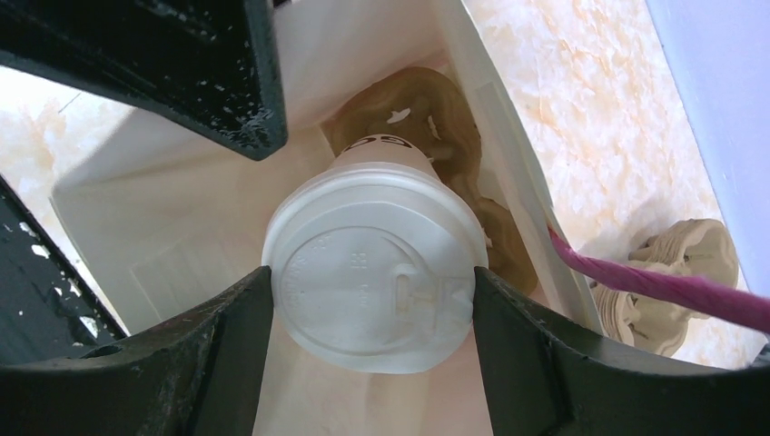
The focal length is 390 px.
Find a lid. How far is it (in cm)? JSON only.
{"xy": [375, 245], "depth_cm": 13.0}
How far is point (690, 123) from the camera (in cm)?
56.5
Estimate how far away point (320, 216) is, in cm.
12.7
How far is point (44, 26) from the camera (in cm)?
6.7
